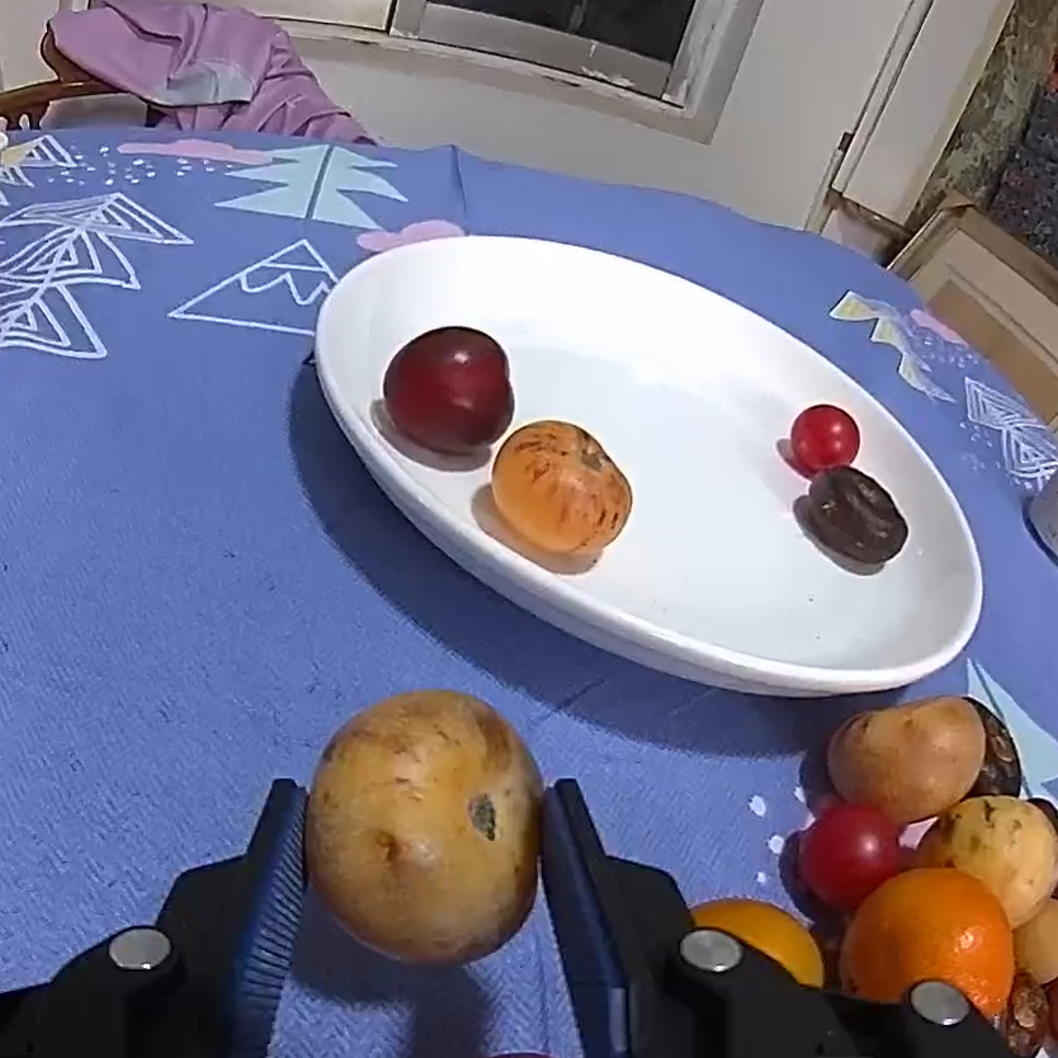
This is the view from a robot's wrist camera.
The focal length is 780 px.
what move in the camera's directions, left/right, up/down and forward/back, gets the orange striped fruit located at (561, 487) to where the cherry tomato located at (823, 437) is? Answer in centimeters. right 12.7 / up 3.8 / forward 8.0
To reach the dark red plum, does the white oval plate located at (688, 640) need to go left or right, judging by the image? left
In this photo, with respect to the dark wrinkled fruit located at (853, 519), does the white oval plate located at (688, 640) appear left or right? left
